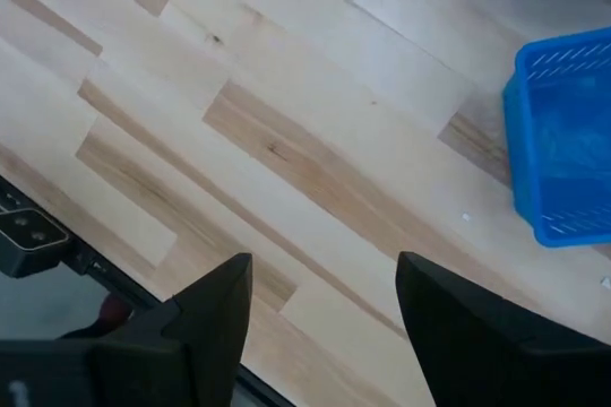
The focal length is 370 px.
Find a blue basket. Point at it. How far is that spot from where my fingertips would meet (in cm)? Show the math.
Where the fingertips would meet: pixel (327, 267), depth: about 10.9 cm
Blue basket: pixel (577, 86), depth: about 24.8 cm
Ahead = object depth - fingertip depth = 24.8 - 10.9 = 13.9 cm
Right of the fingertips: about 18.5 cm
Down from the fingertips: about -9.9 cm
Straight-line distance = sqrt(ahead^2 + right^2 + down^2) = sqrt(13.9^2 + 18.5^2 + (-9.9)^2) = 25.2 cm
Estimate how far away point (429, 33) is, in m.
0.260
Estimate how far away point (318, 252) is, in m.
0.284
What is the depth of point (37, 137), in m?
0.309
